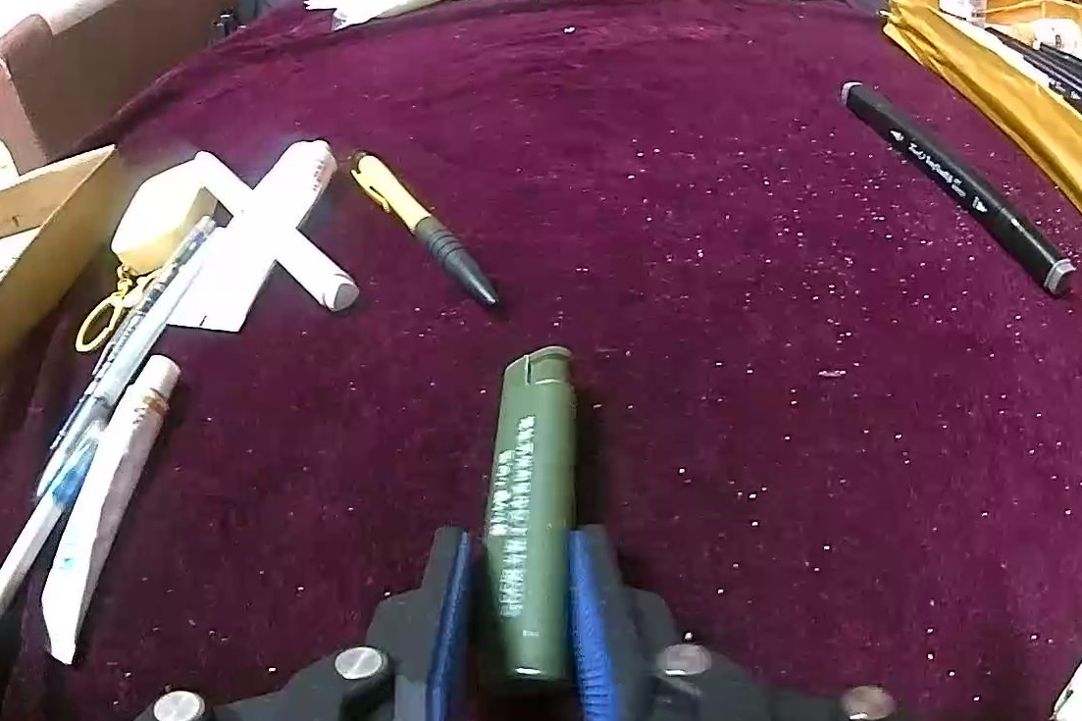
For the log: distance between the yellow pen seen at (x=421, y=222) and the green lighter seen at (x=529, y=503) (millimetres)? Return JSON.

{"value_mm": 124}

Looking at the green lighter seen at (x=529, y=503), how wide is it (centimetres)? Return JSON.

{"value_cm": 1.9}

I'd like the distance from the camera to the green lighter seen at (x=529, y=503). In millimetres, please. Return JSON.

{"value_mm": 121}

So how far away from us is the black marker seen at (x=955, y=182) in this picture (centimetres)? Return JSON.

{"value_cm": 18.5}

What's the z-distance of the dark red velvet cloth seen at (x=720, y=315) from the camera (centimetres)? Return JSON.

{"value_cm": 16.8}

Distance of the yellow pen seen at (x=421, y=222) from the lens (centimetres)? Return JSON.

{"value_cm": 20.6}

